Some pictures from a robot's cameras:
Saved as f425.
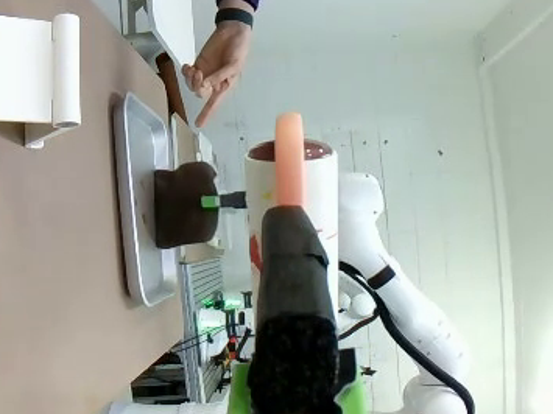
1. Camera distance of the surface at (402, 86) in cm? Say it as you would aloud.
three hundred ninety-four centimetres
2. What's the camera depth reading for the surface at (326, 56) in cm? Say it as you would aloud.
four hundred one centimetres
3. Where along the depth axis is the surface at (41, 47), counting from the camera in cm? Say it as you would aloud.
forty-eight centimetres
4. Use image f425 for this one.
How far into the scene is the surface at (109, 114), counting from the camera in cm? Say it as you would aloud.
eighty-six centimetres
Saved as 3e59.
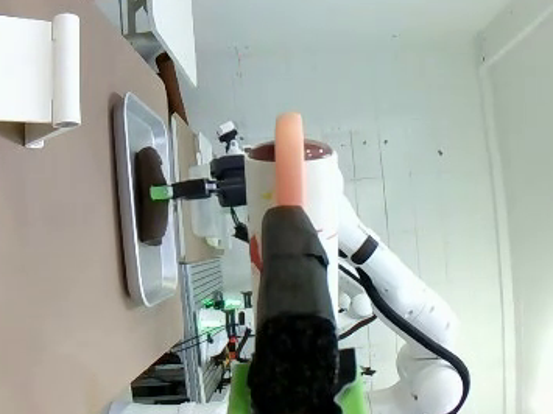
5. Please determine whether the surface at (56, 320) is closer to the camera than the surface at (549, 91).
yep
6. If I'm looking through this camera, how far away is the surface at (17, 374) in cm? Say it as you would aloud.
forty-nine centimetres
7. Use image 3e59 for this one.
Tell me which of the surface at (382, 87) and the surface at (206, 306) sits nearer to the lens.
the surface at (206, 306)
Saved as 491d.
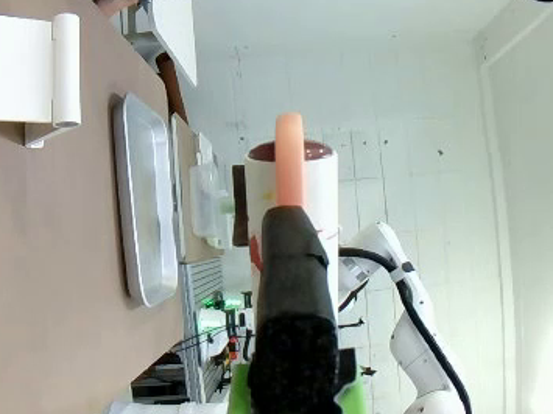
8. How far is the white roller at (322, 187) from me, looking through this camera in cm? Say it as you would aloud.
twenty-three centimetres
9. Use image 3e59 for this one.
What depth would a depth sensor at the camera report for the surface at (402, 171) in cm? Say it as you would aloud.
three hundred ninety-one centimetres
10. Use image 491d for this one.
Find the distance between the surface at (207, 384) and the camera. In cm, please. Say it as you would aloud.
two hundred twenty-seven centimetres
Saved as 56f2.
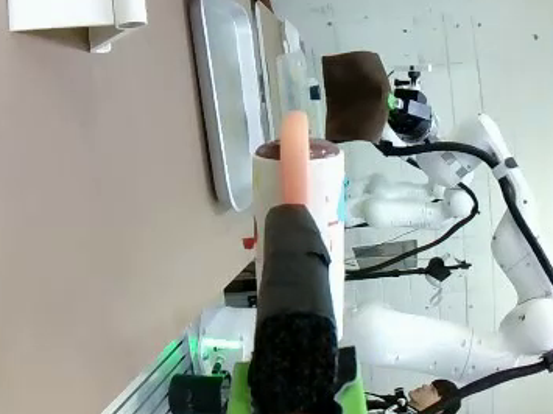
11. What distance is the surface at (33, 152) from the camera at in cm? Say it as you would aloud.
forty-one centimetres
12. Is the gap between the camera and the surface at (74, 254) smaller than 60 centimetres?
yep
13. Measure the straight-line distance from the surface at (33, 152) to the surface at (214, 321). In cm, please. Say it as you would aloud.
seventy-four centimetres
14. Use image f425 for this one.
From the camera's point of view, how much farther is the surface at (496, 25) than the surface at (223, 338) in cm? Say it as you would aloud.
one hundred twenty-three centimetres
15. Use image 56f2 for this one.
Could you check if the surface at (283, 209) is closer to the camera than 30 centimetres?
yep
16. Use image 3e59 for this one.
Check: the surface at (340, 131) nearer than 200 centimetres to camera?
nope
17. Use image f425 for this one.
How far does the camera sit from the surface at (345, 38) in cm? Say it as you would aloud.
three hundred ninety-three centimetres
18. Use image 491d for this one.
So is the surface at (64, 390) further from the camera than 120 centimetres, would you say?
nope
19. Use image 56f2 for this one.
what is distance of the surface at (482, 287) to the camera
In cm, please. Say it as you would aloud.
three hundred seventy-four centimetres
